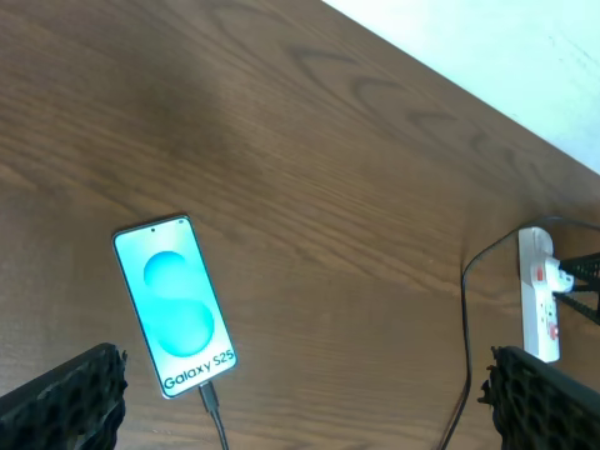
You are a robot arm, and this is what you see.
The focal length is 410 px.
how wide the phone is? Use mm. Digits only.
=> 66
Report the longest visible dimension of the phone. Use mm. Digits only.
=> 147
